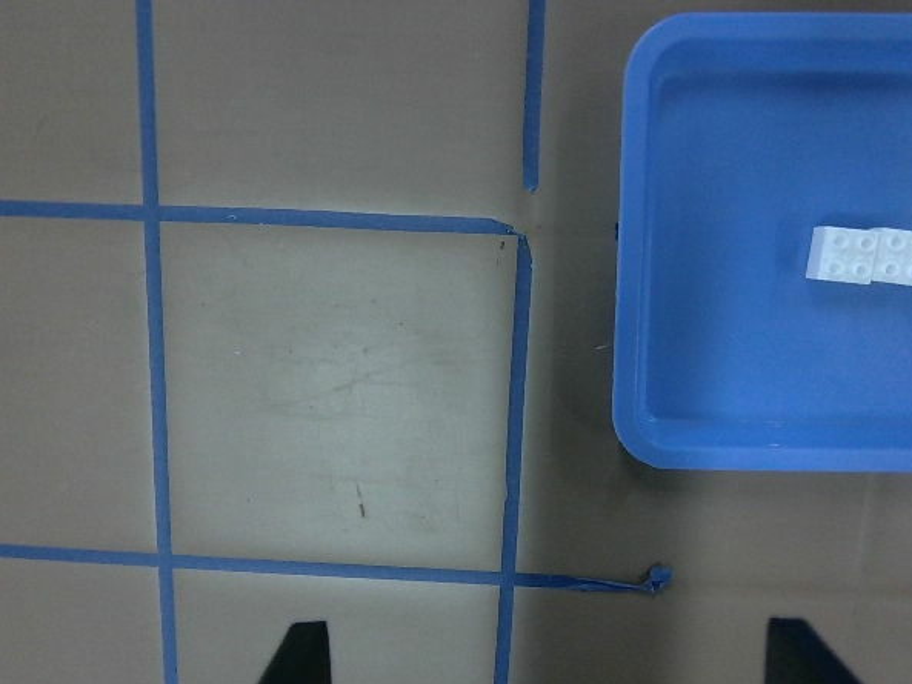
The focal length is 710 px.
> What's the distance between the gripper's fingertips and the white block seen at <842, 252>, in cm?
~35.5 cm
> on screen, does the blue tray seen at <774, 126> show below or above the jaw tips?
above
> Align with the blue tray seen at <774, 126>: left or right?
right
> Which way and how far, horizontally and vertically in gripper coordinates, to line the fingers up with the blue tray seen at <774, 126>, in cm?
right: 15.5 cm, up: 17.5 cm
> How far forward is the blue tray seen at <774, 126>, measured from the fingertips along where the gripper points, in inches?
~11.7 in
